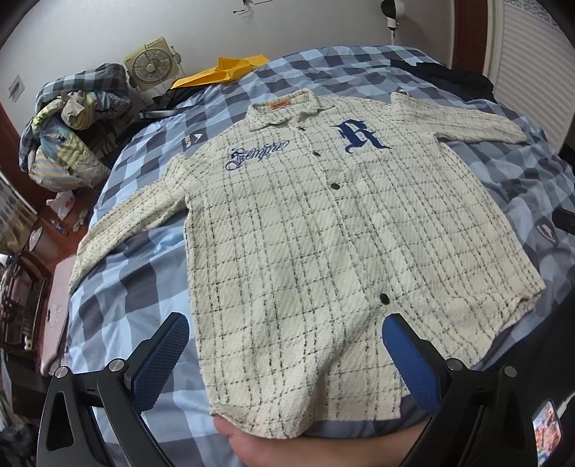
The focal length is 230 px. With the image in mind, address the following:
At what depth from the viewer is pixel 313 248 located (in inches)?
13.64

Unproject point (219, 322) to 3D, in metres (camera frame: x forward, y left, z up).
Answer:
(0.306, 0.098, -0.128)

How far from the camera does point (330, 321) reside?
0.877 feet

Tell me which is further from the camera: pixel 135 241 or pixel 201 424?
pixel 135 241

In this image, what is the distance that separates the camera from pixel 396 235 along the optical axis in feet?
1.079

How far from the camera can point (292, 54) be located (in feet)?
2.923

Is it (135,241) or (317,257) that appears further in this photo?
(135,241)

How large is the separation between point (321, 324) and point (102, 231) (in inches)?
23.49

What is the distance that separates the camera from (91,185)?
3.940ft

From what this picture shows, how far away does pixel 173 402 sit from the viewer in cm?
24.1

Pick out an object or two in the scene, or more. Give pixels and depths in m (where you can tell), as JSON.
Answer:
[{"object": "phone", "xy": [546, 434]}, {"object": "cream plaid button shirt", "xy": [320, 249], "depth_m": 0.343}, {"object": "blue checked bed", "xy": [132, 293], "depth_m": 0.362}]

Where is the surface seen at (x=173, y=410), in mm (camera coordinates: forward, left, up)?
(234, 169, -256)

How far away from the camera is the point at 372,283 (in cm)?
29.2

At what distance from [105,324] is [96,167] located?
4.701 ft

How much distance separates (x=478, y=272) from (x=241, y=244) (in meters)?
0.392

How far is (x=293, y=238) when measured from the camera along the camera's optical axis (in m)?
0.360

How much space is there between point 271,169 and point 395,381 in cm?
42.2
